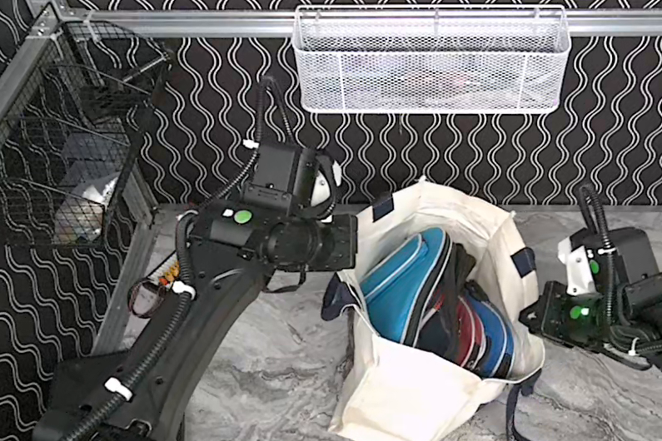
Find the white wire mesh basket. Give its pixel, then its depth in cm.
(432, 57), 129.6 cm
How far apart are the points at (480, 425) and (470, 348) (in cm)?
16.3
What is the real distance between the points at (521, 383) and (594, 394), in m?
0.279
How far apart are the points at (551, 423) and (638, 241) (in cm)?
40.7
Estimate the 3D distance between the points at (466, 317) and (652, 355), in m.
0.342
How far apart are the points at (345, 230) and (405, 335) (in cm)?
15.3
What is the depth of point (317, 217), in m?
0.698
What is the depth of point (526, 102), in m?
0.926
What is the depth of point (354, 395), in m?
0.807
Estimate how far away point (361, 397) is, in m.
0.812
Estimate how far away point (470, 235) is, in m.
0.941
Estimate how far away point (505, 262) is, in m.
0.885
